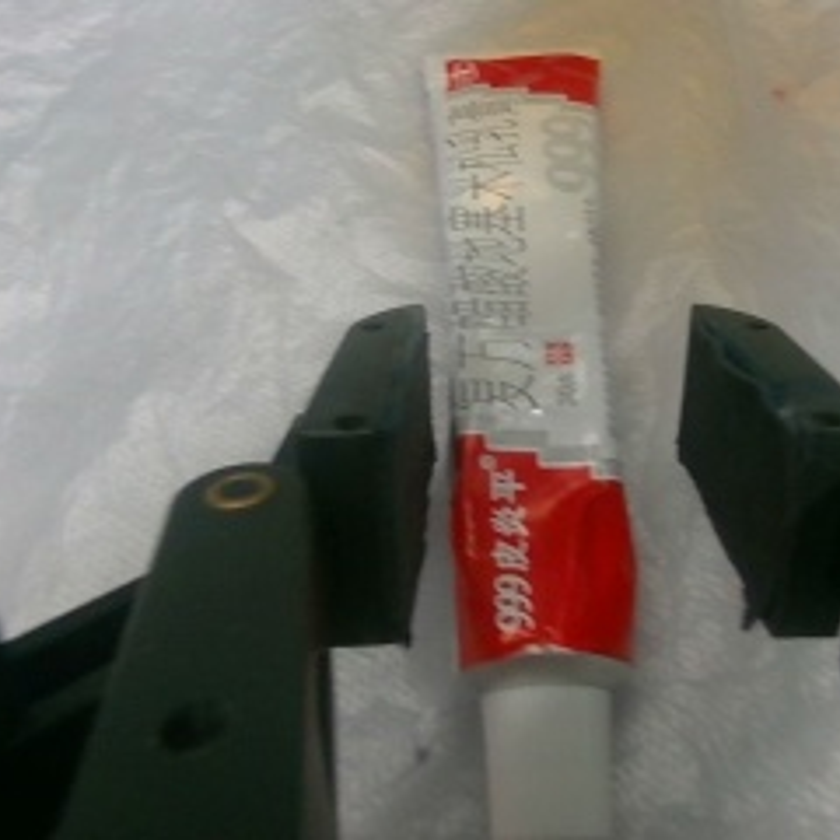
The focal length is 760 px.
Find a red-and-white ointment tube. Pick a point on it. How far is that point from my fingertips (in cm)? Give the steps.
Where the fingertips would meet: pixel (552, 387), depth ≈ 10.8 cm
Red-and-white ointment tube: pixel (540, 533), depth ≈ 9.3 cm
Forward = object depth − fingertip depth = 9.3 − 10.8 = -1.5 cm
Right of the fingertips ≈ -0.2 cm
Down from the fingertips ≈ 1.8 cm
Straight-line distance = √(forward² + right² + down²) = √((-1.5)² + (-0.2)² + 1.8²) = 2.4 cm
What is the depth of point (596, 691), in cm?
8.7
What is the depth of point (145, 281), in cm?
12.3
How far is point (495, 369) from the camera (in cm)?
10.5
